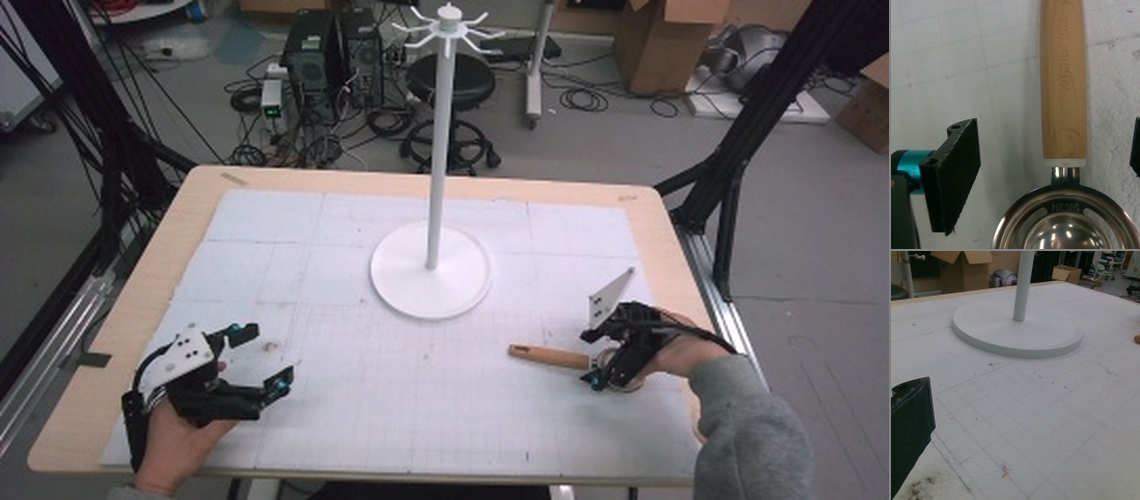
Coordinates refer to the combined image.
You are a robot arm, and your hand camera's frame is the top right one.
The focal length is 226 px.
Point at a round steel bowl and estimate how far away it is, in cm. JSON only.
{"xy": [1066, 222], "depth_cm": 8.5}
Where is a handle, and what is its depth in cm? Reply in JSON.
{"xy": [1063, 78], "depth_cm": 10.9}
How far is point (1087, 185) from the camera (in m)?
0.120
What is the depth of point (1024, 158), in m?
0.124
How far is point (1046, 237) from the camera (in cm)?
8.5
